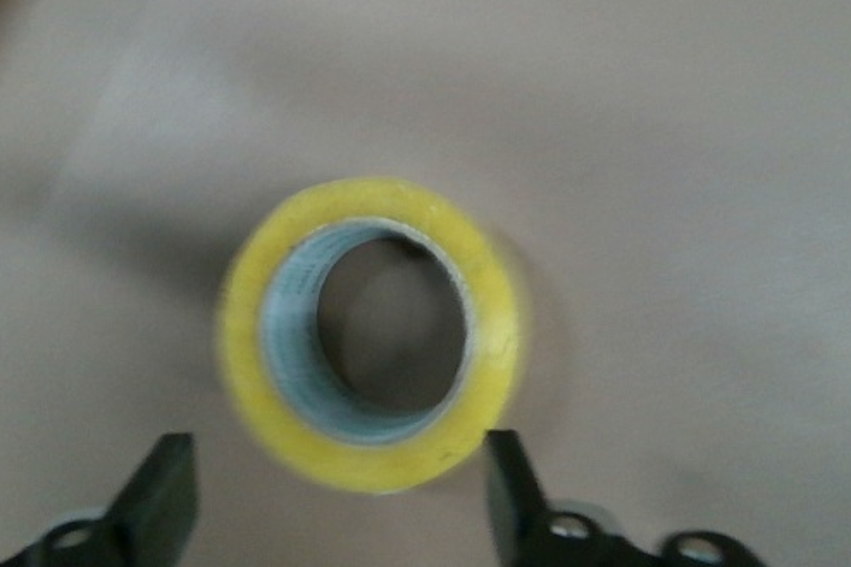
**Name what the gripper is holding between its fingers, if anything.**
Nothing

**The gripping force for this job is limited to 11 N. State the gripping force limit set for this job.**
11 N

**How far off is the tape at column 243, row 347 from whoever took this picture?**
Around 9.1in.

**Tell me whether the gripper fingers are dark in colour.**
Yes, the gripper fingers are dark.

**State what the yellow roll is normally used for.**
Sealing or sticking things together

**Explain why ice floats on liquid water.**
Ice floats because it is less dense than liquid water.

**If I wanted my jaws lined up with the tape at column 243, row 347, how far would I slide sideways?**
Estimate: 1.5in to the left.

